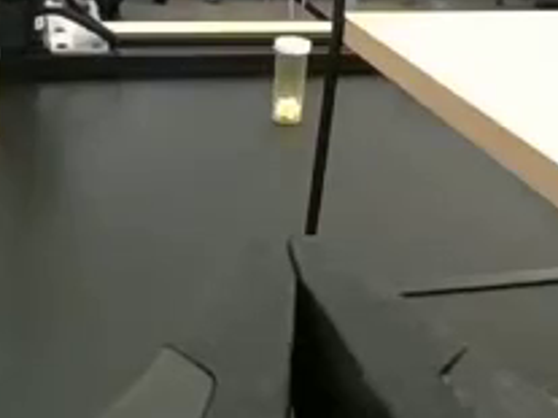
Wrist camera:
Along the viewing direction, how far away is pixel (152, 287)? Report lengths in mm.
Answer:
448 millimeters
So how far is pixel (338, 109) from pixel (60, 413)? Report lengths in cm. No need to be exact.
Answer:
42 centimeters
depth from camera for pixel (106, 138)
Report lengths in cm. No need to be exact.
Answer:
61 centimeters
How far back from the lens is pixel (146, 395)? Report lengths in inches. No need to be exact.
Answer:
3 inches
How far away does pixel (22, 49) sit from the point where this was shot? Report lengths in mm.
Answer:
708 millimeters
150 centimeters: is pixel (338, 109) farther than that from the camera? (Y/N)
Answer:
N
